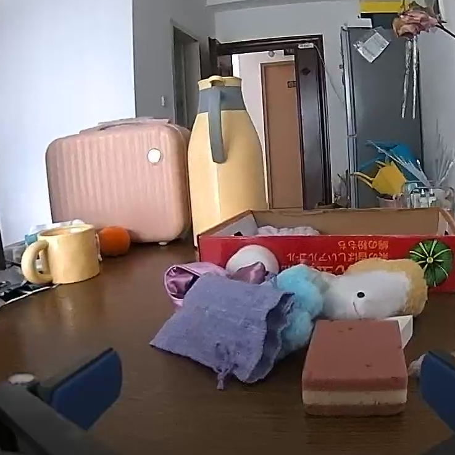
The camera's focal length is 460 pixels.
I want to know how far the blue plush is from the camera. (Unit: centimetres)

39.4 centimeters

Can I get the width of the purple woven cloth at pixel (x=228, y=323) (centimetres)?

8.0 centimeters

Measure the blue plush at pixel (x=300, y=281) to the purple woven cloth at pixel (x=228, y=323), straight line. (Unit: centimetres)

7.2 centimeters

